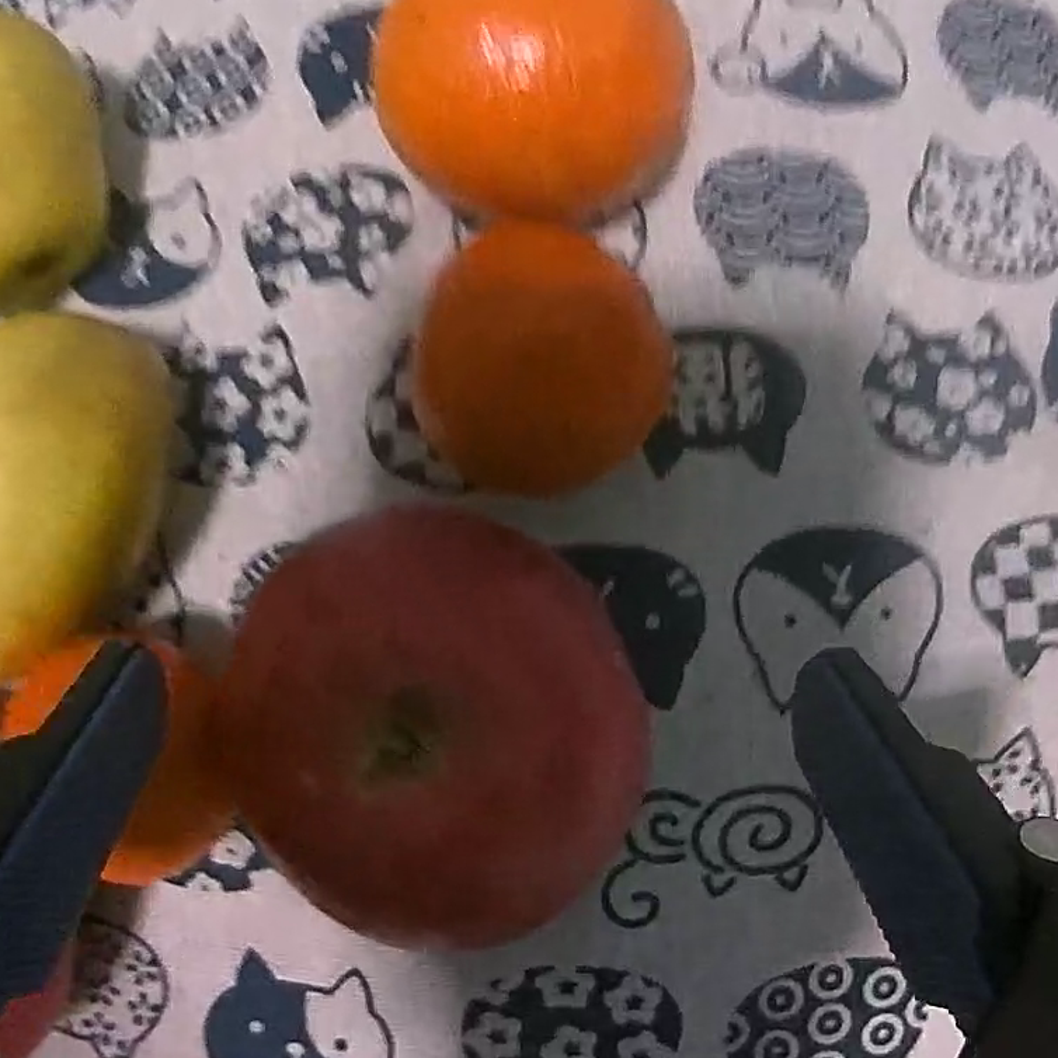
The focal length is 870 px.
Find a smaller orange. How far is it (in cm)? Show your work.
Pixel: (546, 350)
Edges: (442, 456), (628, 269)
Span in the image = sqrt((628 - 442)^2 + (456 - 269)^2) = 264 px
True span: about 4.6 cm
Distance = focal length * true span / span in the image = 870 * 4.6 / 264 = 15.2 cm
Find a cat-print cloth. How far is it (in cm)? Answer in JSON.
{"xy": [1053, 407], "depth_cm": 15.8}
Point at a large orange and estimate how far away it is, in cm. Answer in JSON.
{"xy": [529, 65], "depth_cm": 14.3}
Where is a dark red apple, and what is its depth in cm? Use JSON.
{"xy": [428, 705], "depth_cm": 11.2}
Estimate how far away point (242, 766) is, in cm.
12.0
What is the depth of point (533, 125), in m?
0.147
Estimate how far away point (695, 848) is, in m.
0.147
